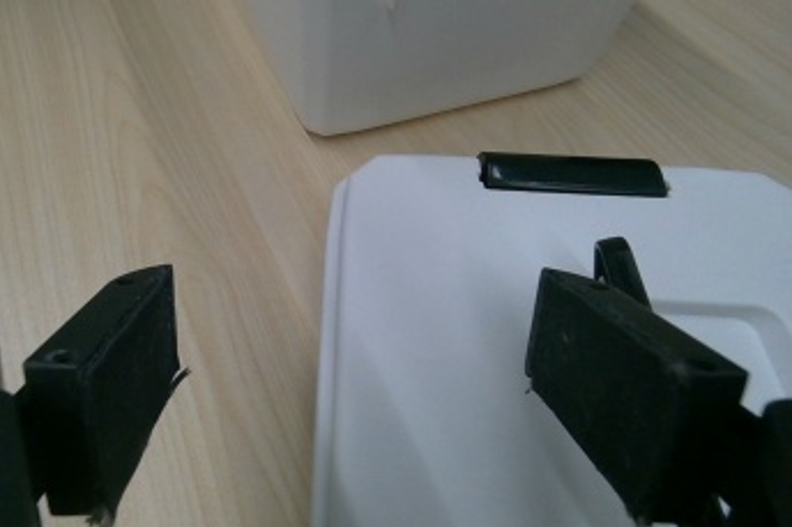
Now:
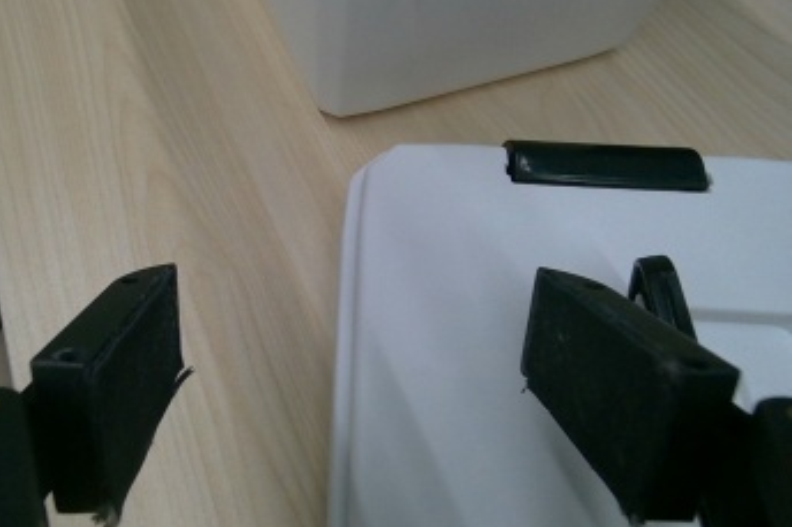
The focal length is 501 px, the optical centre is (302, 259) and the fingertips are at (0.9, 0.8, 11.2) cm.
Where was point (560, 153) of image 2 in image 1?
[530, 163]
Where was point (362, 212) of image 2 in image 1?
[345, 215]
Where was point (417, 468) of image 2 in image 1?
[400, 458]
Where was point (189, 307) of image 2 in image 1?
[180, 309]
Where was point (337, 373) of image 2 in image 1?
[320, 370]
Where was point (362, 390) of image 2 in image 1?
[345, 385]
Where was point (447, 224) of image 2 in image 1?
[426, 226]
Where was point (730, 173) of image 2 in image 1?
[688, 181]
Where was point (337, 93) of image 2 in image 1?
[321, 111]
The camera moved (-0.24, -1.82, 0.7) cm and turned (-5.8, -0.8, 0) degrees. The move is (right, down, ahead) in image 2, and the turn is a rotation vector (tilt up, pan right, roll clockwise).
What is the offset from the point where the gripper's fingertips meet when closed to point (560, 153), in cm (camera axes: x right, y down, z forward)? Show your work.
Match in image 1: (530, 163)
Lens distortion: small
Without the rotation = (530, 163) rotated by (5.8, 0.8, 0) degrees = (544, 108)
Parallax in y = 108 - 153 = -45 px
Pixels from centre = 108 - 259 = -151 px
Depth = (focal length × move down - pixels from centre × move ahead) / parallax = (501 × (-1.82) - (-151) × 0.7) / (-45) = (-911.82 - (-105.7)) / (-45) = -806.12 / (-45) = 17.9 cm
Right of the camera = (x - centre x) × depth / focal length = (560 - 302) × 17.9 / 501 = 9.2 cm
Down from the camera = (y - centre y) × depth / focal length = (153 - 259) × 17.9 / 501 = -3.8 cm
Offset = (right, down, depth) - fingertips = (9.2, -3.8, 17.9) - (0.9, 0.8, 11.2) = (8.3, -4.6, 6.7) cm
Is that point where the fingertips would close? no
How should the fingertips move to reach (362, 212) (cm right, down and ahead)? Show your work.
Match in image 1: (345, 215)
Lens distortion: small
Without the rotation = (345, 215) rotated by (5.8, 0.8, 0) degrees = (353, 163)
Parallax in y = 163 - 212 = -49 px
Pixels from centre = 163 - 259 = -96 px
Depth = (focal length × move down - pixels from centre × move ahead) / parallax = (501 × (-1.82) - (-96) × 0.7) / (-49) = (-911.82 - (-67.2)) / (-49) = -844.62 / (-49) = 17.2 cm
Right of the camera = (x - centre x) × depth / focal length = (362 - 302) × 17.2 / 501 = 2.1 cm
Down from the camera = (y - centre y) × depth / focal length = (212 - 259) × 17.2 / 501 = -1.6 cm
Offset = (right, down, depth) - fingertips = (2.1, -1.6, 17.2) - (0.9, 0.8, 11.2) = (1.2, -2.4, 6.0) cm
Is that point where the fingertips would close? no
